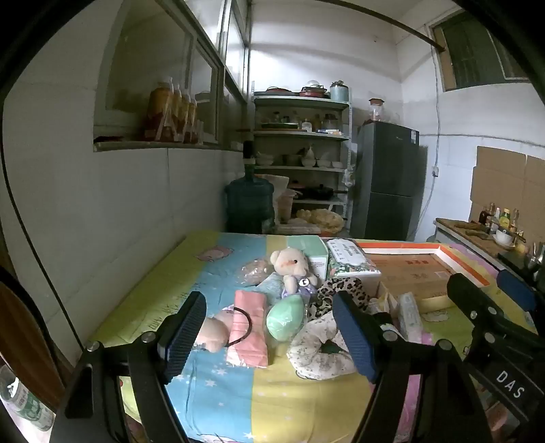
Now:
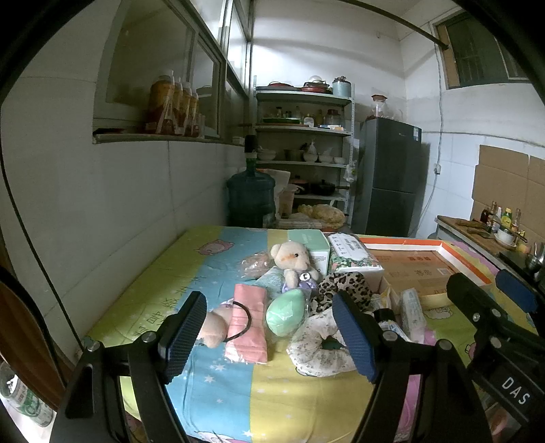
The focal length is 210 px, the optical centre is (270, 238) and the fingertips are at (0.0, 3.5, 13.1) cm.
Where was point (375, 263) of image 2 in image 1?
[372, 268]
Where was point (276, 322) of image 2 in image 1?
[276, 327]
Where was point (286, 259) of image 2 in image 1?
[285, 265]
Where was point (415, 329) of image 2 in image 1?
[412, 332]
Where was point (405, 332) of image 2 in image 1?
[403, 334]
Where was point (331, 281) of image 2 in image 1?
[329, 287]
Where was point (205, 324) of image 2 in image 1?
[206, 327]
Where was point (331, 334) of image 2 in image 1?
[329, 338]
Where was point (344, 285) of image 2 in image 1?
[342, 290]
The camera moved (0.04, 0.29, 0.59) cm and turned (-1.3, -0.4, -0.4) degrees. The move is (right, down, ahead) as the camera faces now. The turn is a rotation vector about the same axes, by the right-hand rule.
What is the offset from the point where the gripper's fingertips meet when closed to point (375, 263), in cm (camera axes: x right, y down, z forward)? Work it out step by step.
Match in image 1: (372, 268)
Lens distortion: small
Without the rotation = (372, 268) rotated by (1.3, 0.4, 0.4) degrees = (373, 264)
Shift in x = 373 - 375 = -2 px, too small to triangulate
Depth ≈ 30.4 cm
Right of the camera ≈ 16.8 cm
Down from the camera ≈ 4.0 cm
Offset = (right, down, depth) - fingertips = (16.8, 4.0, 30.4) - (0.0, 3.5, 13.1) = (16.8, 0.5, 17.3) cm
Is that point where the fingertips would close? no
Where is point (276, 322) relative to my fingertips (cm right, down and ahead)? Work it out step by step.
Match in image 1: (276, 327)
Lens distortion: small
Without the rotation = (276, 327) rotated by (1.3, 0.4, 0.4) degrees = (277, 321)
Shift in x = 277 - 276 = 1 px, too small to triangulate
Depth ≈ 21.9 cm
Right of the camera ≈ 0.7 cm
Down from the camera ≈ 9.4 cm
Offset = (right, down, depth) - fingertips = (0.7, 9.4, 21.9) - (0.0, 3.5, 13.1) = (0.7, 5.9, 8.8) cm
Is that point where the fingertips would close? no
